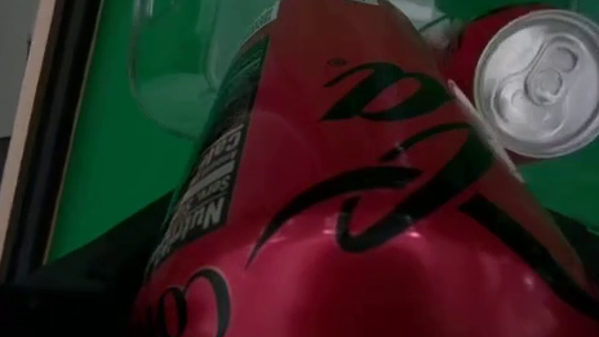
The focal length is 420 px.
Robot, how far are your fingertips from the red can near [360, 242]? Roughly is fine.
Something like 6 cm.

